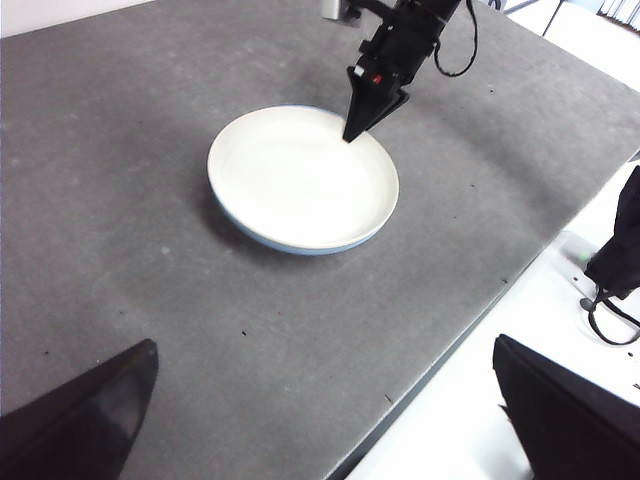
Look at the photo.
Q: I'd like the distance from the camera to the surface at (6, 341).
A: 42.5 cm
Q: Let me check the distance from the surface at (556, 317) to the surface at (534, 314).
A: 2.6 cm
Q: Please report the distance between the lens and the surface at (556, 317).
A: 53.1 cm
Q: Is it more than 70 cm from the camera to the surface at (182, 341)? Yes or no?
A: no
